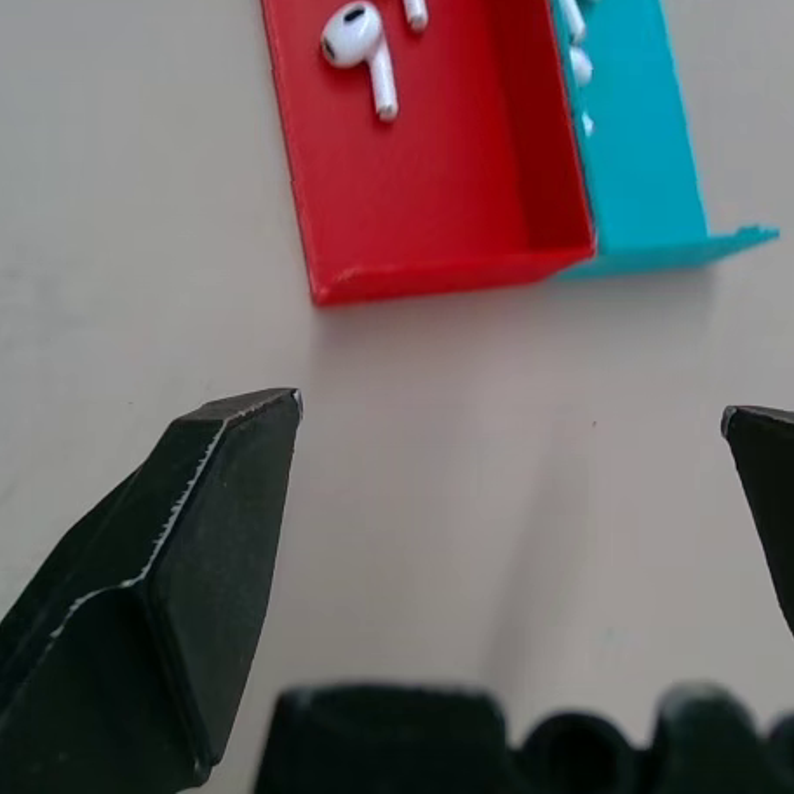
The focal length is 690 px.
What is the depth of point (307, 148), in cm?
18.6
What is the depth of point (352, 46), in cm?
18.5
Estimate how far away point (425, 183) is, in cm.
19.9
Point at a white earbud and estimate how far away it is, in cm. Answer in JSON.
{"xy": [356, 40], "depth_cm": 18.4}
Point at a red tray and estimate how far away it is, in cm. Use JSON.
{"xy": [451, 197], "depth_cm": 20.2}
